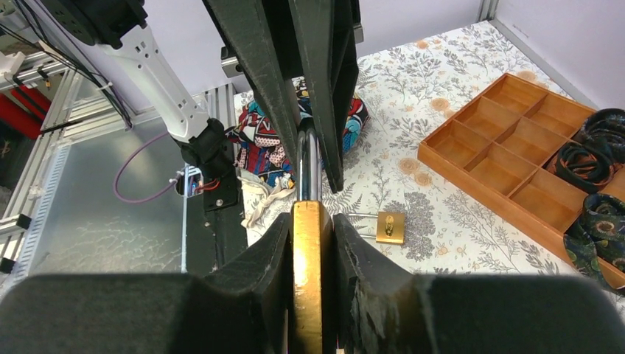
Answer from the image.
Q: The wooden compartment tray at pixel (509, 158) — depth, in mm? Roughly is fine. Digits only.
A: 552
